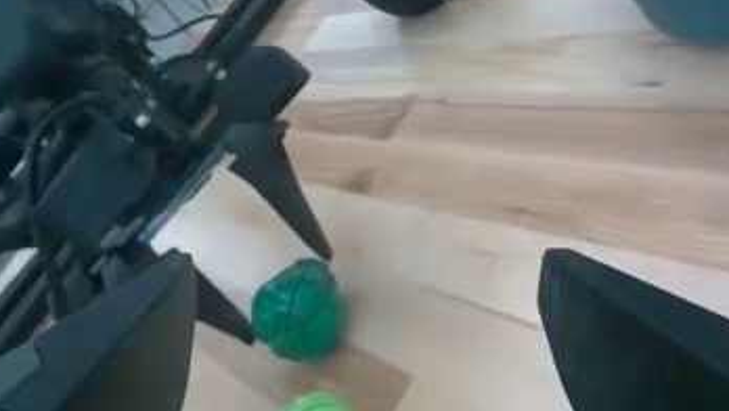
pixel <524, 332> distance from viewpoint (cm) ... 31.0
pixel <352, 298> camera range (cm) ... 38.5
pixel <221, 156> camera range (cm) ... 34.7
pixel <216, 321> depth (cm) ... 36.4
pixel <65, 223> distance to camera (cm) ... 32.0
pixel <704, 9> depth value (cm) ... 31.6
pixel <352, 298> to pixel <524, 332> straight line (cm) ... 10.8
